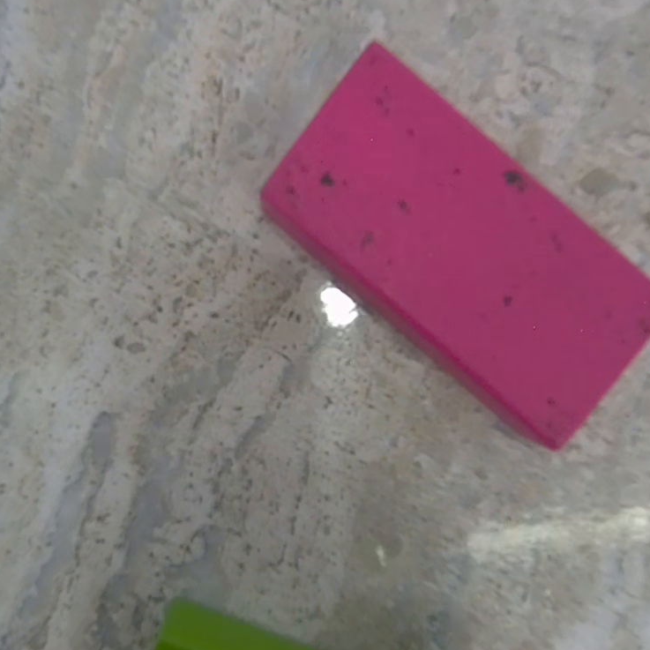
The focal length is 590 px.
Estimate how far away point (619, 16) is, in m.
0.10
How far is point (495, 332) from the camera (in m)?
0.09
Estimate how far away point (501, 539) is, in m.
0.11
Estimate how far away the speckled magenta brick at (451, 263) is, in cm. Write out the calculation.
True span ≈ 3.0 cm
Opposite edges: (396, 328), (528, 174)
Apparent span = sqrt((528 - 396)^2 + (328 - 174)^2) = 203 px
Depth = focal length * true span / apparent span = 590 * 3.0 / 203 = 8.7 cm
